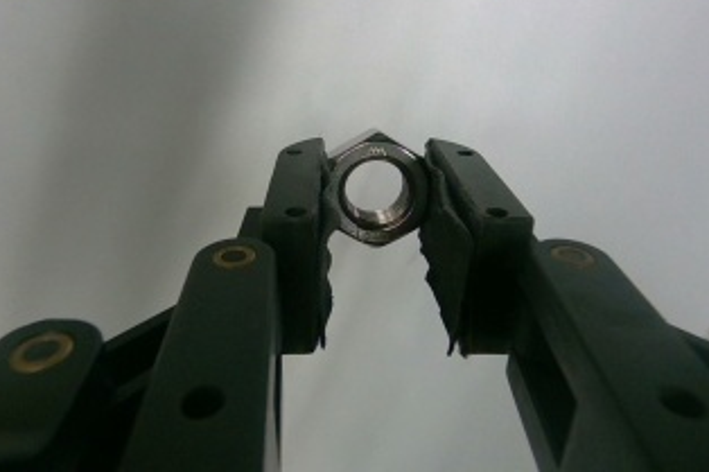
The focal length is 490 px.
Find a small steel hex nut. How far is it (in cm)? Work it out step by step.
Location: (373, 226)
Edges: (353, 141), (401, 236)
Apparent span = √((401 − 353)² + (236 − 141)²) = 106 px
Real span ≈ 2.1 cm
Distance = focal length × real span / apparent span = 490 × 2.1 / 106 = 9.7 cm
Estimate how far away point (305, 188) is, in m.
0.090
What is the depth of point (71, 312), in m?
0.150
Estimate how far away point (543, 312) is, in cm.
7.0
